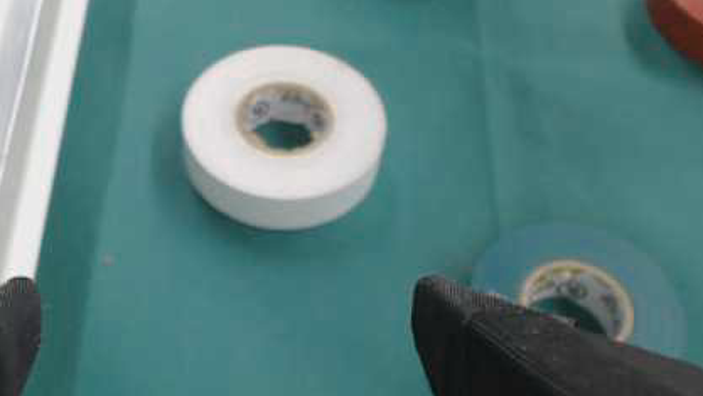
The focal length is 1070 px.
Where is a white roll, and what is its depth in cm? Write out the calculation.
Location: (299, 182)
Opposite edges: (184, 138), (385, 138)
Size in pixels = 385 - 184 = 201 px
Physical size: about 7.4 cm
Distance from the camera = focal length * physical size / size in pixels = 1070 * 7.4 / 201 = 39.4 cm
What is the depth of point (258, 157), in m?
0.390
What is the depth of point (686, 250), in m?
0.394
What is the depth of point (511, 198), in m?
0.405
